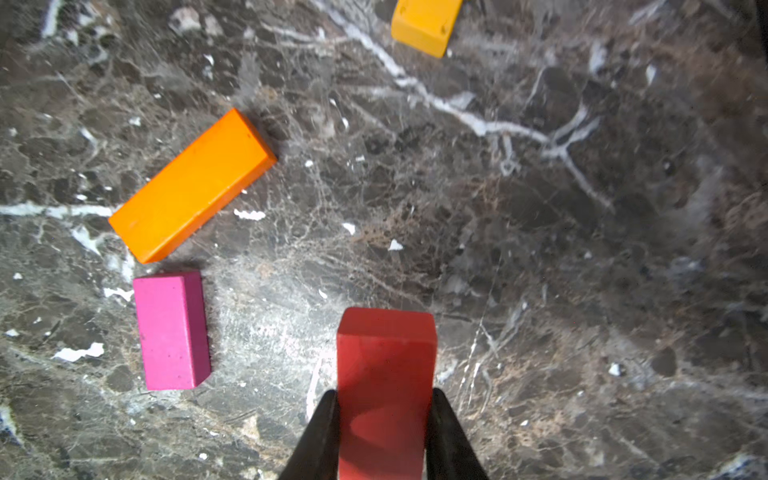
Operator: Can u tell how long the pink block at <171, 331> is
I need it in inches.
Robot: close to 2.4 inches
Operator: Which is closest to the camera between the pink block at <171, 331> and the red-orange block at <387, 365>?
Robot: It's the red-orange block.
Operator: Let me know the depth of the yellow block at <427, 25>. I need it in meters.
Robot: It's roughly 0.132 meters from the lens.
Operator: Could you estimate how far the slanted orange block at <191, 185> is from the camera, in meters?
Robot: About 0.142 meters.
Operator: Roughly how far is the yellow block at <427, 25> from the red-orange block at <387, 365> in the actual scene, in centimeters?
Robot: Around 14.6 centimeters.
